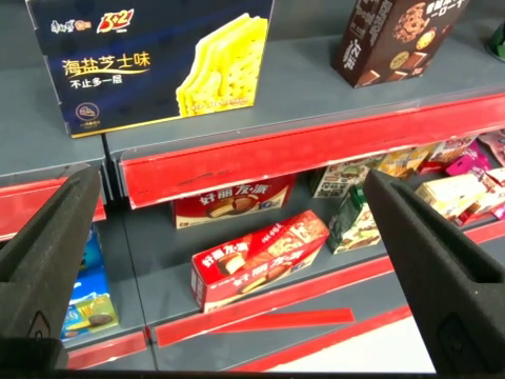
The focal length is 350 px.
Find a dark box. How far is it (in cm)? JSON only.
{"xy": [154, 63], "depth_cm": 26.3}
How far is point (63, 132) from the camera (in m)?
0.295
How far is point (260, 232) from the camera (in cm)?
62.3
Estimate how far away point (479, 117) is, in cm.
37.9
